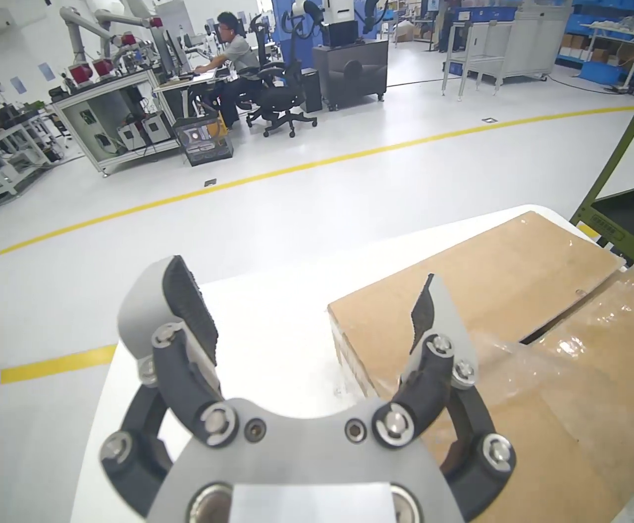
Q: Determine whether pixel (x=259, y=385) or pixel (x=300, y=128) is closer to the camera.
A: Pixel (x=259, y=385)
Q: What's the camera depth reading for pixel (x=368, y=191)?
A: 179 cm
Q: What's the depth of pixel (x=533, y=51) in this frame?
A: 280 cm
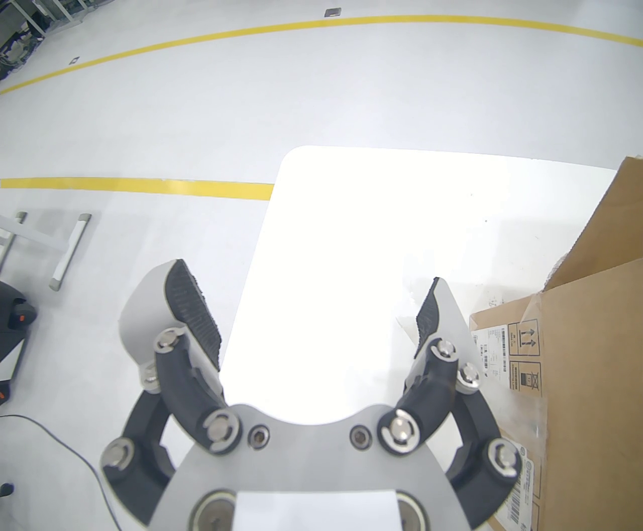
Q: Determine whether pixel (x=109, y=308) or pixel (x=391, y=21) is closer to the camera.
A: Pixel (x=109, y=308)
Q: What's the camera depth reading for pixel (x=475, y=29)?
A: 139 cm
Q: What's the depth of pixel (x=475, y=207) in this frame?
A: 41 cm
